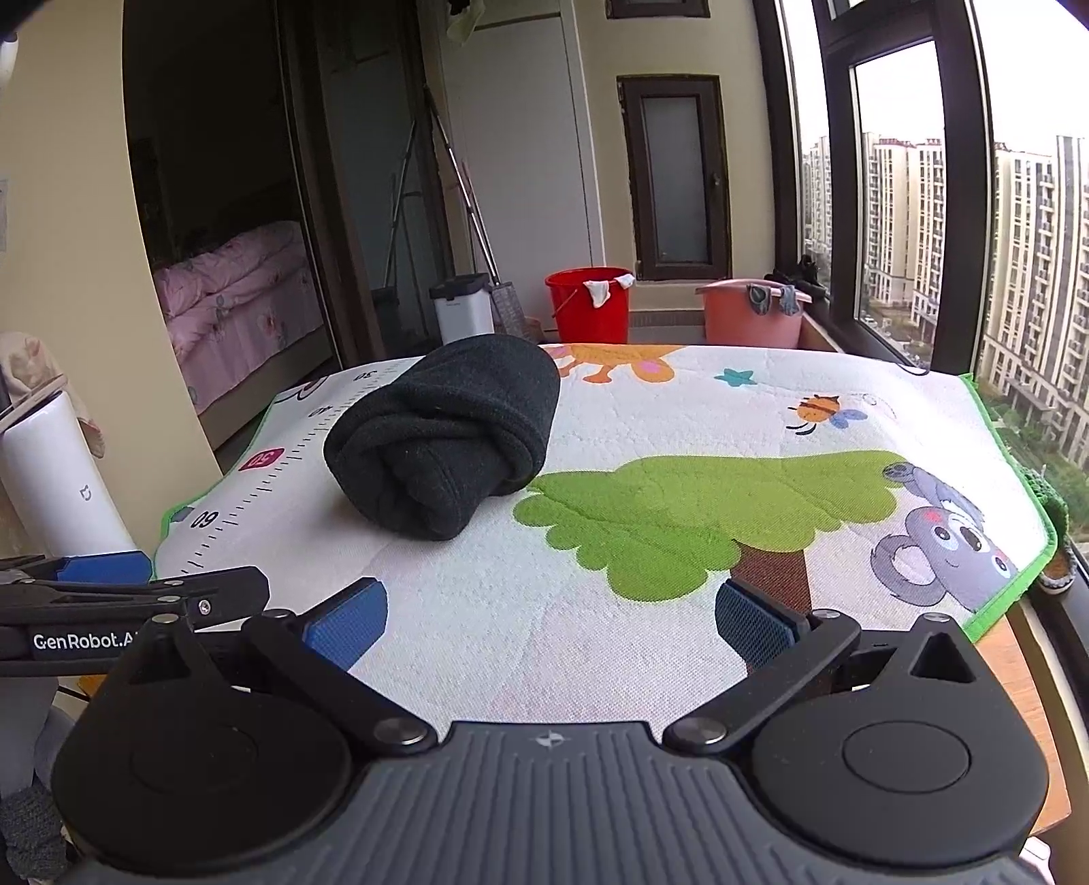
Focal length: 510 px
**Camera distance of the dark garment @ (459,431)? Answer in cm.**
30.5 cm, roughly.

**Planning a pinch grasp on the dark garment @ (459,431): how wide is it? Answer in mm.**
About 97 mm, judging by the image.

